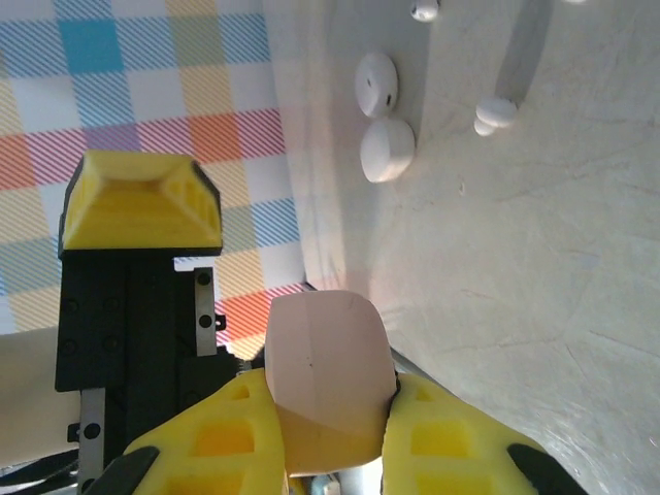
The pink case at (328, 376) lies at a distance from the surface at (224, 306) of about 744 mm.
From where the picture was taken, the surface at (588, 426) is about 200 mm away.
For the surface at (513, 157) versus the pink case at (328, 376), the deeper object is the surface at (513, 157).
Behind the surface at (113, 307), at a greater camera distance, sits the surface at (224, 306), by 627 mm.
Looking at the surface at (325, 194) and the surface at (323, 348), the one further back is the surface at (325, 194).
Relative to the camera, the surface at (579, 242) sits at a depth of 186 mm.
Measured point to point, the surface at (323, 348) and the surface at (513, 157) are 180 mm apart.
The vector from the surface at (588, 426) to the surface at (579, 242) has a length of 94 mm.
